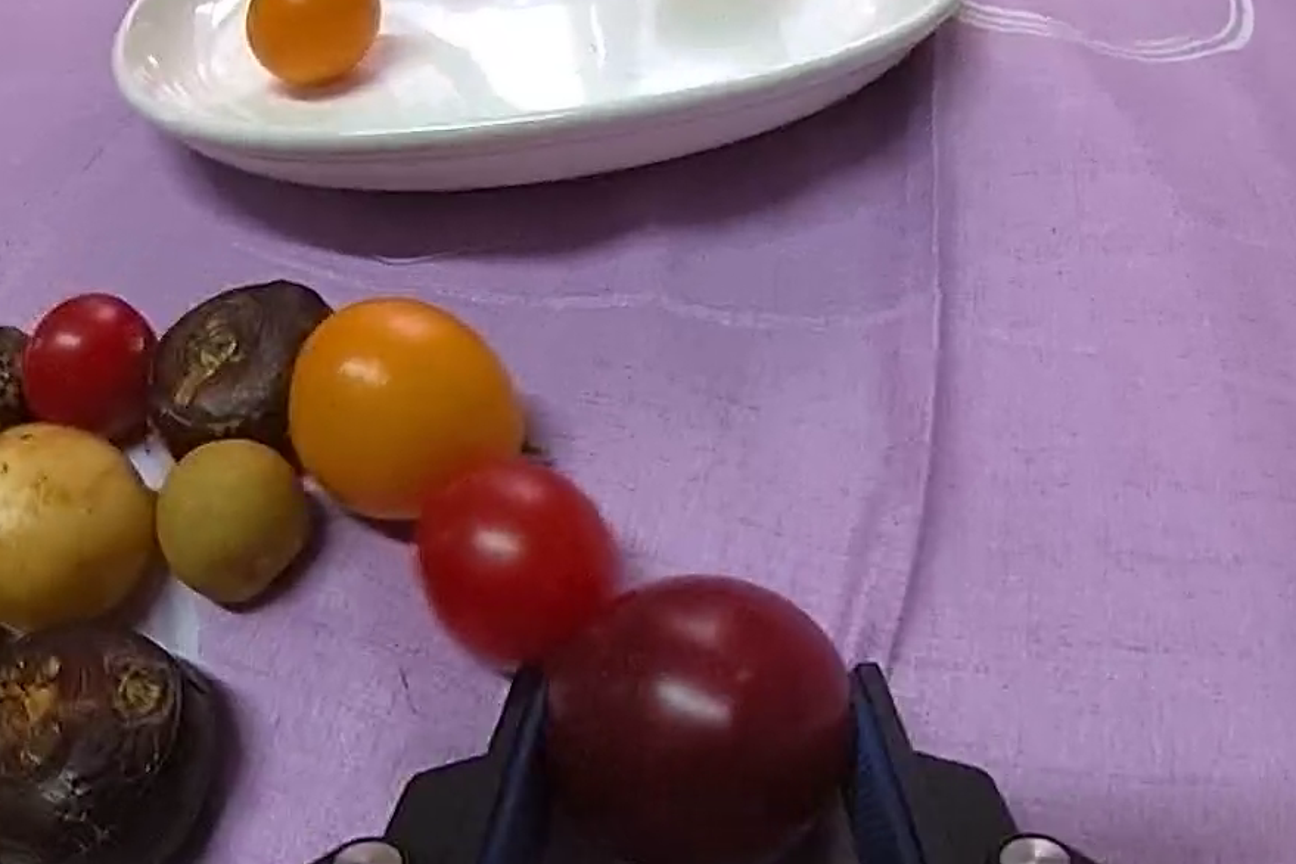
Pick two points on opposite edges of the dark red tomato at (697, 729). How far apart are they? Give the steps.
Physical size ≈ 3.6 cm
Edges: (549, 737), (849, 722)
Size in pixels = √((849 - 549)² + (737 - 722)²) = 300 px
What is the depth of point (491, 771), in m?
0.094
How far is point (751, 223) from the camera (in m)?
0.190
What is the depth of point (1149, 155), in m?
0.198
